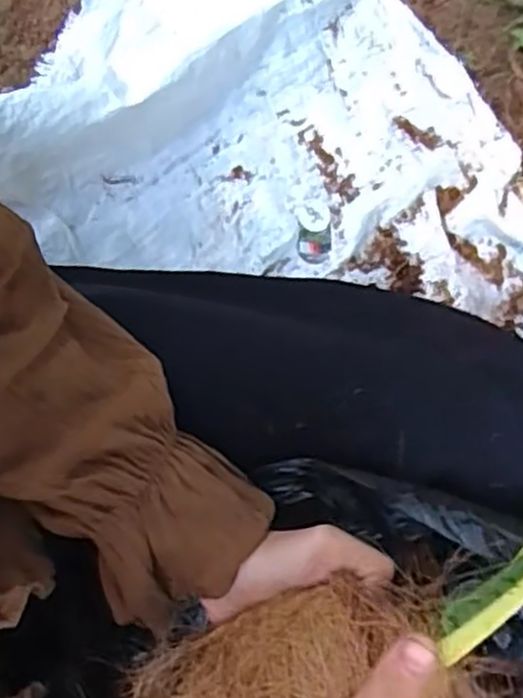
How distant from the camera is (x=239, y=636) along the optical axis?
1.203ft

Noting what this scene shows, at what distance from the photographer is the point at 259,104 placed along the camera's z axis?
2.160ft

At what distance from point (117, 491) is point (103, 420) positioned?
39 millimetres

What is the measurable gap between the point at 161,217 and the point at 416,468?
0.975 ft

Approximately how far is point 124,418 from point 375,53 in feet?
1.511

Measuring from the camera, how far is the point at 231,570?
1.317 feet

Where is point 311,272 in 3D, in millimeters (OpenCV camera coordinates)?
(38, -68, 647)

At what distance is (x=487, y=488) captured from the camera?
1.665 feet

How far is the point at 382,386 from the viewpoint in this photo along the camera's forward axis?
527mm

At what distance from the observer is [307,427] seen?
0.485 m

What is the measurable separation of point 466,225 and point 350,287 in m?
0.121

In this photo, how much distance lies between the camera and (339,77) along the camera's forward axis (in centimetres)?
67.2

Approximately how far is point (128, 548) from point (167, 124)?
1.167ft

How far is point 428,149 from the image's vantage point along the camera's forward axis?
685 mm

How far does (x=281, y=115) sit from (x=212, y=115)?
6.4cm

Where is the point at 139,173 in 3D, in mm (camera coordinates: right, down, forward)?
(-108, -154, 615)

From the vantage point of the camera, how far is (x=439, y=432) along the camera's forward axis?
52.0 cm

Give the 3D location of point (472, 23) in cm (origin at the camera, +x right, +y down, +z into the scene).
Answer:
(18.5, -29.7, 68.7)
